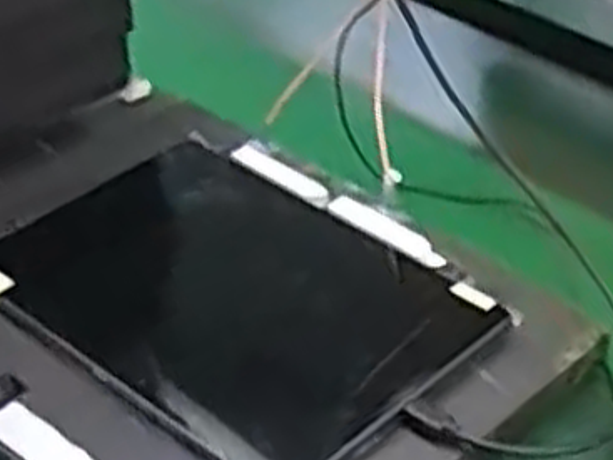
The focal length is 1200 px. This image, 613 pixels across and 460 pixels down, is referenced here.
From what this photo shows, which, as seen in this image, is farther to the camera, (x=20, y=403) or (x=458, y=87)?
(x=458, y=87)

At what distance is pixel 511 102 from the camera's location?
0.98m

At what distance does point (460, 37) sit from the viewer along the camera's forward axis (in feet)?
3.20

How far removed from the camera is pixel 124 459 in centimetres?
55.6

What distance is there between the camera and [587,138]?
0.98 metres

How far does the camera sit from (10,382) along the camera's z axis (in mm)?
595

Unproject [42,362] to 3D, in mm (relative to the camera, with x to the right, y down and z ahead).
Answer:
(-129, 65, 600)

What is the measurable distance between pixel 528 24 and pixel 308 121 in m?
0.31

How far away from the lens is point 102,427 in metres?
0.57

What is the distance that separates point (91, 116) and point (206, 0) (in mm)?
358

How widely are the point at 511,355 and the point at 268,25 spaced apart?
0.59 m

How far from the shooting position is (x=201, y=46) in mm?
1099

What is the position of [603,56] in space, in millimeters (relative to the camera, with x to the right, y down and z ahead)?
(242, -141, 974)

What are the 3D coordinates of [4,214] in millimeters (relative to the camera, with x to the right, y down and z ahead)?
(-168, -7, 694)

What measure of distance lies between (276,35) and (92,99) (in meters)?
0.38

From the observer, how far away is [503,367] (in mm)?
591

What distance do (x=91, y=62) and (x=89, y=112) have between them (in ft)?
0.13

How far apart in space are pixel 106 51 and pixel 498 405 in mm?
335

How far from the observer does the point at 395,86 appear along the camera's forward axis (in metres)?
0.84
